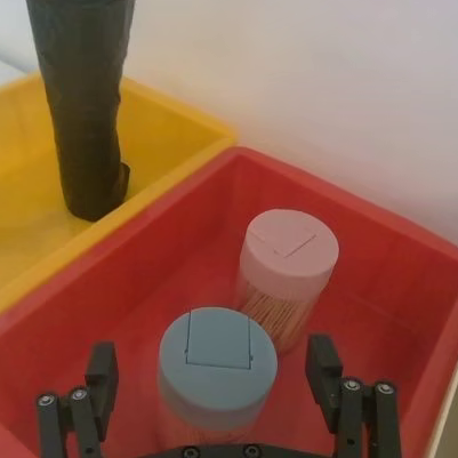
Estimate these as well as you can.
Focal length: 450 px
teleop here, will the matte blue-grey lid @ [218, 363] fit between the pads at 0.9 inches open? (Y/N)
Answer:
N
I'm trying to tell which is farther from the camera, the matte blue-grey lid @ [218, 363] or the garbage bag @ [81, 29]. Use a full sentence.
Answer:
From the camera's viewpoint, the farther of the matte blue-grey lid @ [218, 363] and the garbage bag @ [81, 29] is the garbage bag.
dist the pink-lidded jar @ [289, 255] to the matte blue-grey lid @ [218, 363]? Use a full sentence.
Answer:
The distance from the pink-lidded jar @ [289, 255] to the matte blue-grey lid @ [218, 363] is 2.9 inches.
